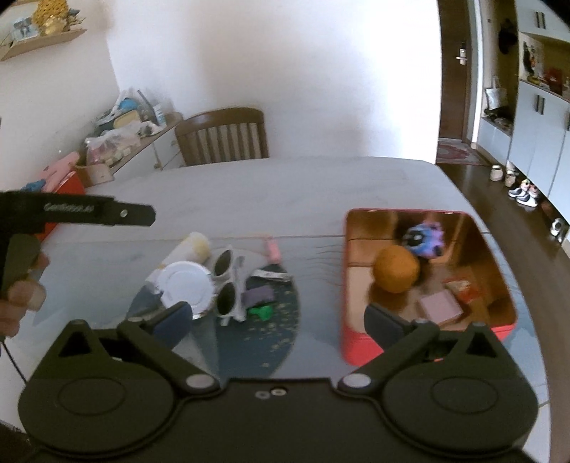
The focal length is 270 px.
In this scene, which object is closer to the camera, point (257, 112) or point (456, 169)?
point (257, 112)

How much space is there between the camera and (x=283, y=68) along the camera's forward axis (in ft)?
3.240

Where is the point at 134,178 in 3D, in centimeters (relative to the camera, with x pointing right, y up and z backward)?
(-44.4, 19.7, -70.8)

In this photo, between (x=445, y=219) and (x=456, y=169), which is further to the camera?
(x=456, y=169)

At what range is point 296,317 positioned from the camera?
29.4 centimetres

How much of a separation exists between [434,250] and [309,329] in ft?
0.569

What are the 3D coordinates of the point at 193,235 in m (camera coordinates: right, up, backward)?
(-0.123, 0.011, -0.367)

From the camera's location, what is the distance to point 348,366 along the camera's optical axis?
0.239m

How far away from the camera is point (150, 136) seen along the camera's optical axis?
1007 millimetres

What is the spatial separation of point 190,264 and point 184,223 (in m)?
0.188

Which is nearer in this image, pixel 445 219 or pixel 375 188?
pixel 445 219

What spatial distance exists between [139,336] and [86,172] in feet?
3.154

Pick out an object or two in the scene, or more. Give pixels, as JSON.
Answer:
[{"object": "half-filled red box", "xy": [347, 285]}]

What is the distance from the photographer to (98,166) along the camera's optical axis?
73.0 cm

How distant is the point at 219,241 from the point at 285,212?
0.123 m

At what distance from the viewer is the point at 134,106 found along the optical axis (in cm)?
104.4

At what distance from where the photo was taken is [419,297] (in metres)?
0.285

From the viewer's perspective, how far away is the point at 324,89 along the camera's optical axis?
3.390ft
